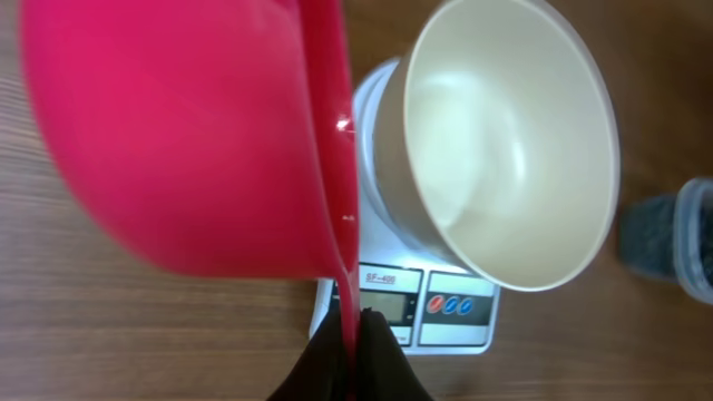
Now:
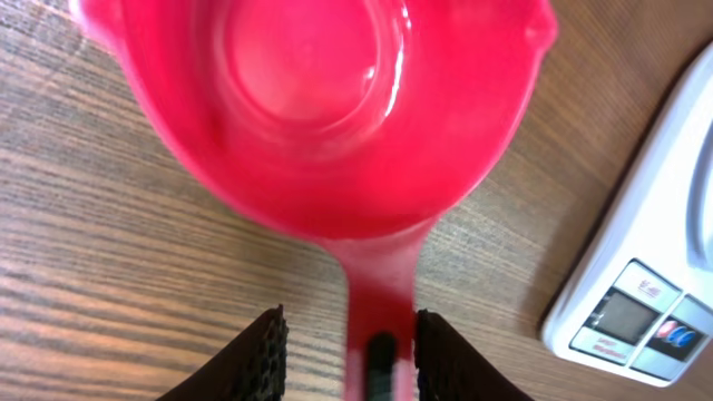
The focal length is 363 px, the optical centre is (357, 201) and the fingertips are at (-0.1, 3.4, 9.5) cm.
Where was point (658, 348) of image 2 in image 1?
[442, 321]
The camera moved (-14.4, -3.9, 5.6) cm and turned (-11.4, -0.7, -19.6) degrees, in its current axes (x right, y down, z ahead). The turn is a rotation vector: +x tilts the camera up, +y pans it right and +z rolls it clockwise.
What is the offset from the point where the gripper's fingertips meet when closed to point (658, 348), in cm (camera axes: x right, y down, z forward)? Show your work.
Same point in image 1: (442, 321)
Lens distortion: small
Corrected for the turn = (442, 321) rotated by (11.4, 0.7, 19.6) degrees = (411, 267)
Parallax in x = 411 - 658 = -247 px
Pixels from centre = 411 - 357 = 54 px
Depth = (focal length * move right - pixels from centre * move ahead) / parallax = (363 * (-14.4) - 54 * 5.6) / (-247) = (-5227.2 - 302.4) / (-247) = -5529.6 / (-247) = 22.4 cm
Right of the camera ~ 18.9 cm
Down from the camera ~ 9.2 cm
From the fingertips = (right, down, depth) - fingertips = (18.9, 9.2, 22.4) - (-0.1, 3.4, 9.5) = (19.0, 5.8, 12.9) cm
Between the fingers? no
